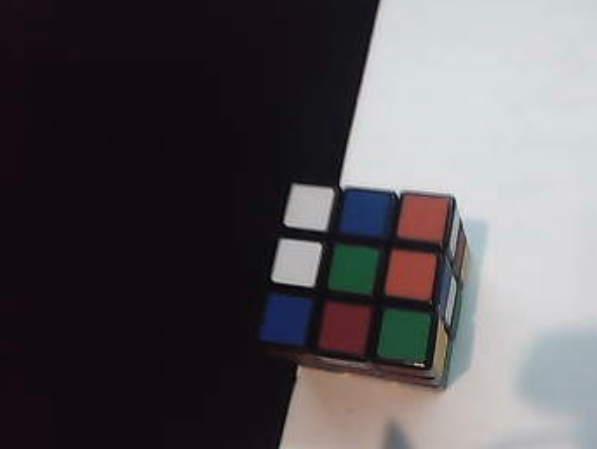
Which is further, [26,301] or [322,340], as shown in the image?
[26,301]

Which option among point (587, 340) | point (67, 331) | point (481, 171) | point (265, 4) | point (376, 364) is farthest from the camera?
point (265, 4)

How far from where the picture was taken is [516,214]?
0.998ft

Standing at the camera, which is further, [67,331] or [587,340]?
[67,331]

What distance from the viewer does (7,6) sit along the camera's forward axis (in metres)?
0.412

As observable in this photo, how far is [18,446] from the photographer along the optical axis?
328 mm

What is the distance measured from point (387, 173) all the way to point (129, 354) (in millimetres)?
128

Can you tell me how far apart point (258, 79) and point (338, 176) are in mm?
63

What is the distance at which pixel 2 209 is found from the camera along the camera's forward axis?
369 mm

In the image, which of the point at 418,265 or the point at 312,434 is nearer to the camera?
the point at 418,265

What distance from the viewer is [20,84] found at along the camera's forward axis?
0.392m

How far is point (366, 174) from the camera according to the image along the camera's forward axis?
328mm

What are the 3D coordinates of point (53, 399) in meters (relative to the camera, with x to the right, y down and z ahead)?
(-0.098, 0.071, 0.331)

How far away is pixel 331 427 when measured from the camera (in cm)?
29.7

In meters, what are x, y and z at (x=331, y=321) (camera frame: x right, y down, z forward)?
(0.010, 0.031, 0.251)

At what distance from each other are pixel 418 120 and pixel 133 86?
0.135 m

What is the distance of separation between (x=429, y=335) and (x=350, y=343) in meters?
0.025

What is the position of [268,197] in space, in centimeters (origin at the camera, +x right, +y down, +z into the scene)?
(-1.2, -1.1, 33.4)

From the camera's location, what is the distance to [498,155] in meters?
0.315

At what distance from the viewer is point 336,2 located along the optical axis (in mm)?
359

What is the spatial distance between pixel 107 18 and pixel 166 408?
7.54 inches

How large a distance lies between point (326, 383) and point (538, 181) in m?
0.115

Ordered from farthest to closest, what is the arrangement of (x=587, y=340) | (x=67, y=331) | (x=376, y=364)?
1. (x=67, y=331)
2. (x=587, y=340)
3. (x=376, y=364)
